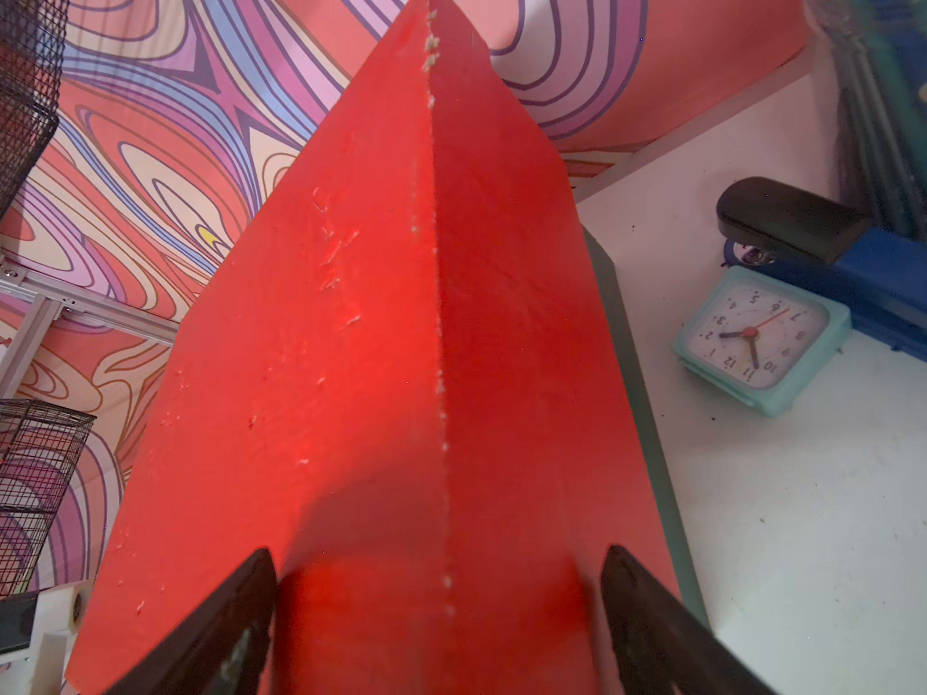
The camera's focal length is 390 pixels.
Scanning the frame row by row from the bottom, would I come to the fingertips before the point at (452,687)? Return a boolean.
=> false
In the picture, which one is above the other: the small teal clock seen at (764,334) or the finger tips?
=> the small teal clock seen at (764,334)
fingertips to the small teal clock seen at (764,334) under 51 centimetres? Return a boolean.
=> true
